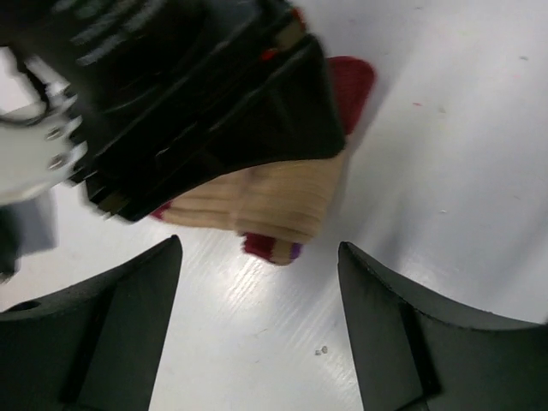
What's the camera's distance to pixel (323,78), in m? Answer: Roughly 0.134 m
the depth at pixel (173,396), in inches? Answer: Roughly 9.8 in
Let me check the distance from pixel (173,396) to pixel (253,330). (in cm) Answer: Roughly 8.6 cm
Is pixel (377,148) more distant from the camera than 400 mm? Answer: No
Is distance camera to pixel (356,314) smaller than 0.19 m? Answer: Yes
